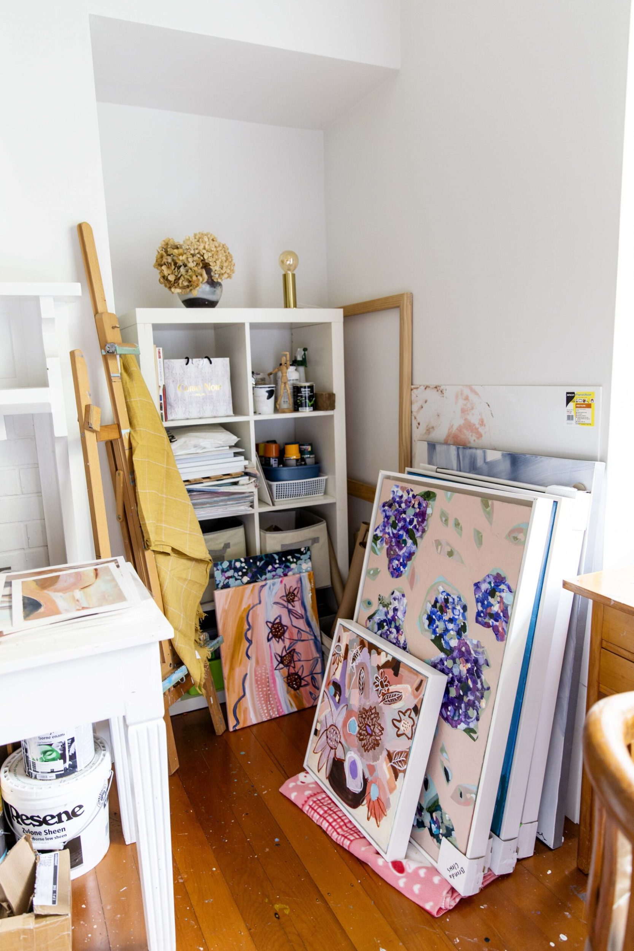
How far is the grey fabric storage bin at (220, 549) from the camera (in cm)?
246.7
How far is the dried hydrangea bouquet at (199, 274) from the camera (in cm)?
222.5
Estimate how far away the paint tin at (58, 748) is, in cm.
165.2
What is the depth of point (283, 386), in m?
2.52
